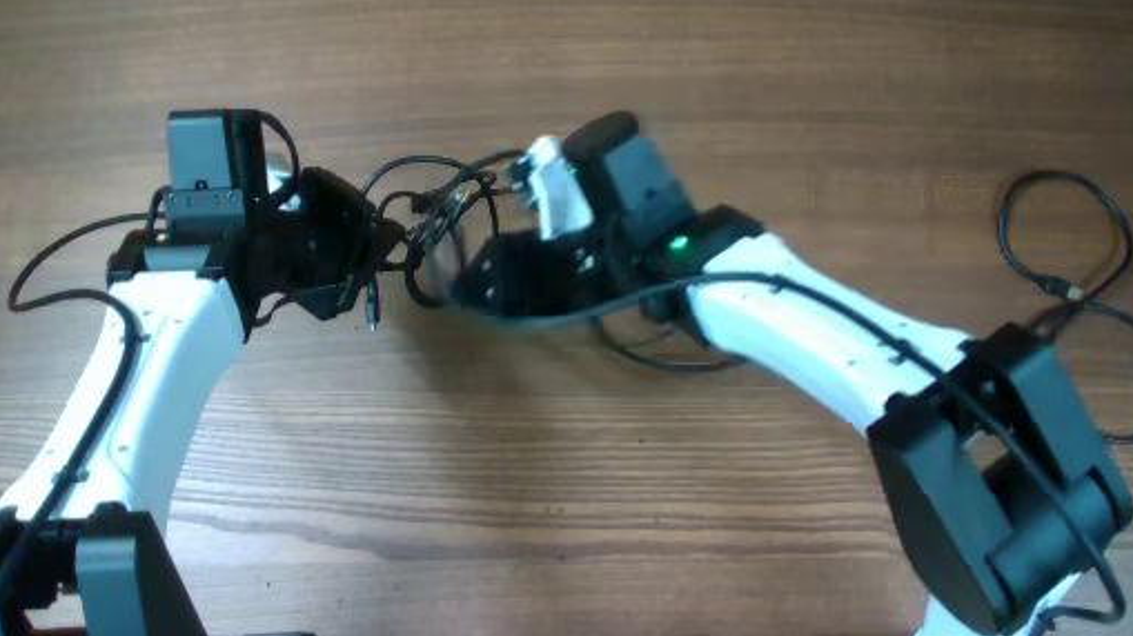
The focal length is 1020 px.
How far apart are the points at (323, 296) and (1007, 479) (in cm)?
49.2
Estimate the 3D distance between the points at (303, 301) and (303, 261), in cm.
7.2
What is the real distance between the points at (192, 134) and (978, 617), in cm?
52.3
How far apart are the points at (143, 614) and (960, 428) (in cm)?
38.3
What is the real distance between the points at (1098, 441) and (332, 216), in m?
0.519
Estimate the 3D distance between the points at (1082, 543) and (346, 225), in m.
0.514
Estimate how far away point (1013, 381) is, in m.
0.461
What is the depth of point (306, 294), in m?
0.774
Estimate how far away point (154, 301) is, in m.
0.551
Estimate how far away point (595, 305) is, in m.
0.800
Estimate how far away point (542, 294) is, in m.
0.752
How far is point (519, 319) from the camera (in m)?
0.770
